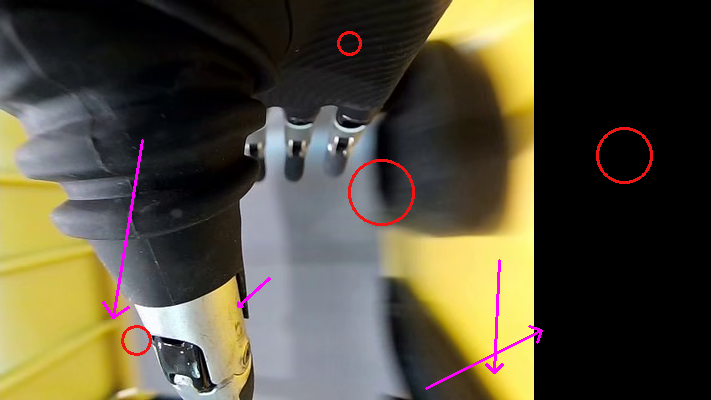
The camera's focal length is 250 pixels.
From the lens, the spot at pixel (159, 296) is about 8 centimeters away.
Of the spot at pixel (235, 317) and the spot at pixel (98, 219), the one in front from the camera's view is the spot at pixel (98, 219).
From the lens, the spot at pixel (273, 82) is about 6 centimeters away.
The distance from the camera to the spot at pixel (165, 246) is 7 centimeters.
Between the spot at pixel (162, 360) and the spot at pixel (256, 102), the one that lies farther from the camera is the spot at pixel (162, 360).
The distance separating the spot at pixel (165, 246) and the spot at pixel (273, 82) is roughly 5 centimeters.
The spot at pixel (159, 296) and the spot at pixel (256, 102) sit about 7 centimeters from each other.
